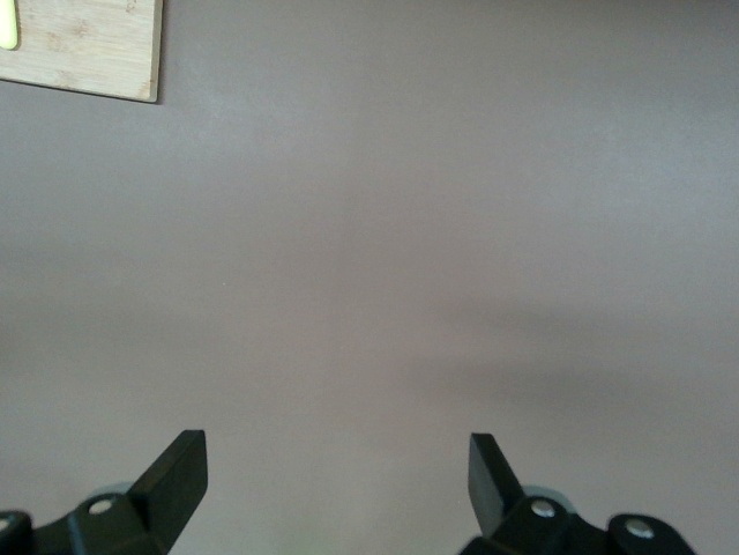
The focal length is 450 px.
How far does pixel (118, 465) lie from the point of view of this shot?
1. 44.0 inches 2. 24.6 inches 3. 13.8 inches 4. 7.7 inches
2.
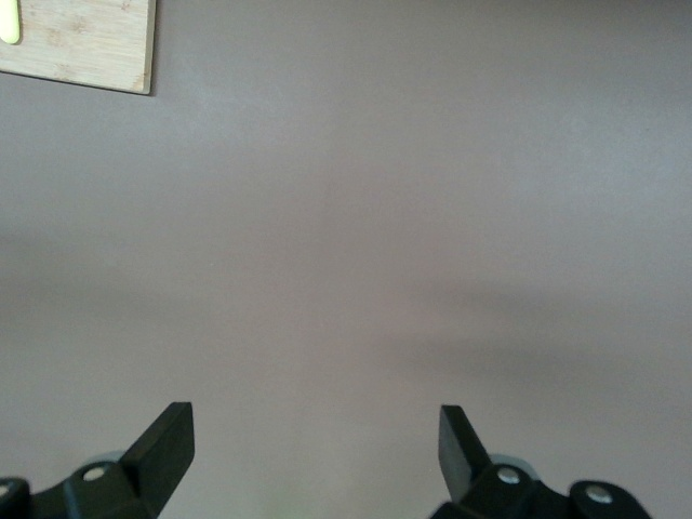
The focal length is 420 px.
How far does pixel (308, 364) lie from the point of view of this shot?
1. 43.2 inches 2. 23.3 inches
2.
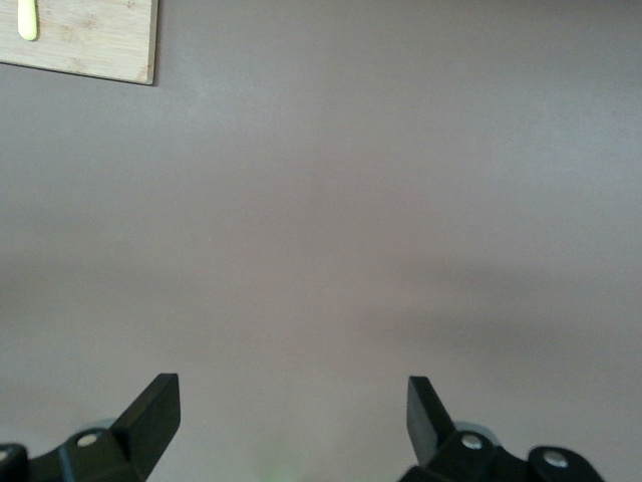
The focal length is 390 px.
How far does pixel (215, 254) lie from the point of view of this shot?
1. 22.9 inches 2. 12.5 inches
1.
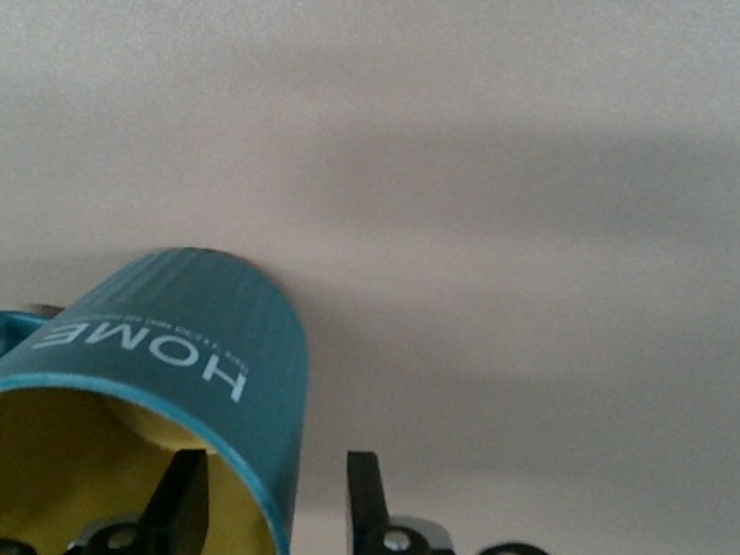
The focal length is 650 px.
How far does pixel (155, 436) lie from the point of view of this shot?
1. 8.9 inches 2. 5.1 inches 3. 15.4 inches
1.
